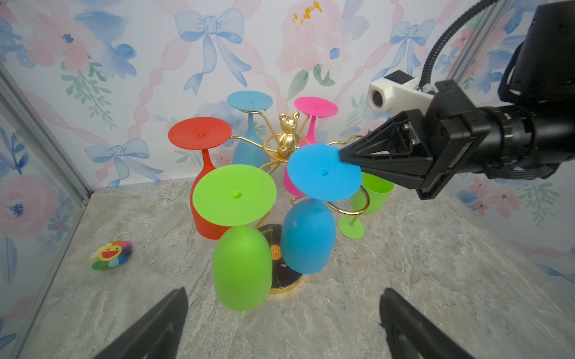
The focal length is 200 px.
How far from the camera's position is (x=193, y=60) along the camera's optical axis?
0.472 metres

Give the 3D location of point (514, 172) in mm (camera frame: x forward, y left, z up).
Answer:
(190, -220, 11)

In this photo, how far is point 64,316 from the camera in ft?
1.183

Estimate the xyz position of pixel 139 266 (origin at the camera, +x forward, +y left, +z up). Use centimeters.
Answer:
(43.4, 31.0, -16.4)

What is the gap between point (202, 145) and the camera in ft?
0.790

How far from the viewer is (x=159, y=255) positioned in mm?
454

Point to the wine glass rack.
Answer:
(288,136)

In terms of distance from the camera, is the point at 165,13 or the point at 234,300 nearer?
the point at 234,300

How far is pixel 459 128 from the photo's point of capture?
15.8 cm

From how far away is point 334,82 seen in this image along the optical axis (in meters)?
0.614

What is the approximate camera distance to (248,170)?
211 millimetres

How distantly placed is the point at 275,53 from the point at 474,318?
0.727m

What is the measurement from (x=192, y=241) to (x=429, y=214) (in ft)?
2.260

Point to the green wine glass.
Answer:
(241, 272)

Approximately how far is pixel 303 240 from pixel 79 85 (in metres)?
0.565

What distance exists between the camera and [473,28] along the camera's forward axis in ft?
2.071

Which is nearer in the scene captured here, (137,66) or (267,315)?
(267,315)

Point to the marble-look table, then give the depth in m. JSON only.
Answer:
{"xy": [436, 280], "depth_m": 0.479}

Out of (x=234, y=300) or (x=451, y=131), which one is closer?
(x=451, y=131)

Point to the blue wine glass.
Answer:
(307, 237)

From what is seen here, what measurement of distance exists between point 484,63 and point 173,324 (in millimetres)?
979
